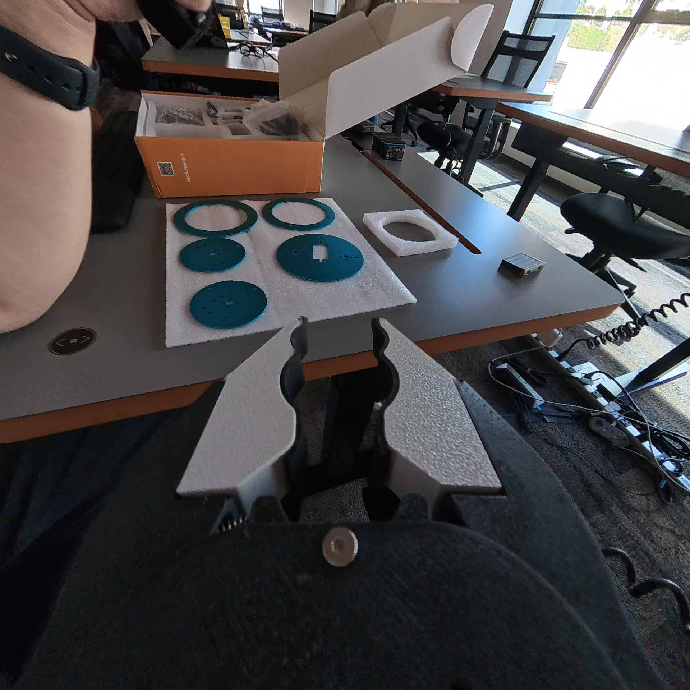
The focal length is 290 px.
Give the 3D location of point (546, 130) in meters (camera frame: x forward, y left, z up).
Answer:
(1.219, -0.848, 0.902)

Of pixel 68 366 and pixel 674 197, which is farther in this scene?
pixel 674 197

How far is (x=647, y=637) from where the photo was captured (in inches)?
27.86

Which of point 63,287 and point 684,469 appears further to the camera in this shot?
point 684,469

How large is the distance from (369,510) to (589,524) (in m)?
0.689

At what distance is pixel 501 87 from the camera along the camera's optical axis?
1.718 meters

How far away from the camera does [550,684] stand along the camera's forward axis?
0.121 feet

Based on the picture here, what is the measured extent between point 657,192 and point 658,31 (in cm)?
292.1

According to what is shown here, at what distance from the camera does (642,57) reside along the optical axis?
2460mm

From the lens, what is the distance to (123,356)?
0.264 meters

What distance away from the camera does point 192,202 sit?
0.480 meters

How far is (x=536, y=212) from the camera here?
8.196ft

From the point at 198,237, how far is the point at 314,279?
18.6cm

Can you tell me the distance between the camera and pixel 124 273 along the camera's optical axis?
13.46 inches

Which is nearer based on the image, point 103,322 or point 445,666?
point 445,666

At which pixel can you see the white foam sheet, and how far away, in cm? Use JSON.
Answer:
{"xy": [336, 294], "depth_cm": 35.2}

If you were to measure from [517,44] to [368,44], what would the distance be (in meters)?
2.193

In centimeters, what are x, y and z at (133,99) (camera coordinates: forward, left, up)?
(326.8, 238.4, 276.9)
